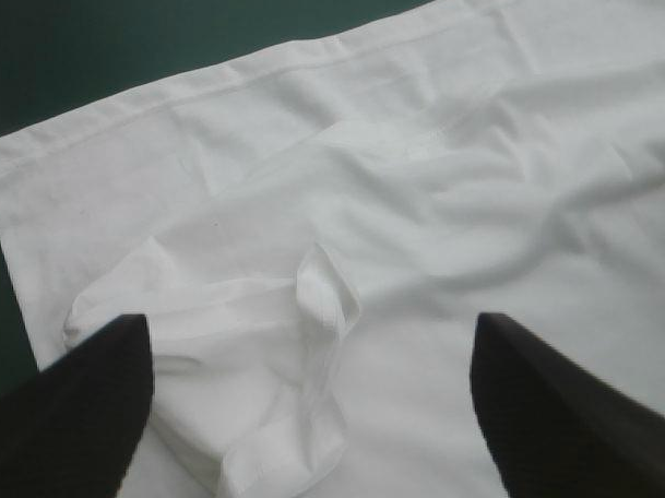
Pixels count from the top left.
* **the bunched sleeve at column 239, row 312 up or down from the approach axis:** down
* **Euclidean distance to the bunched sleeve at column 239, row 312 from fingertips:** 0.214 meters
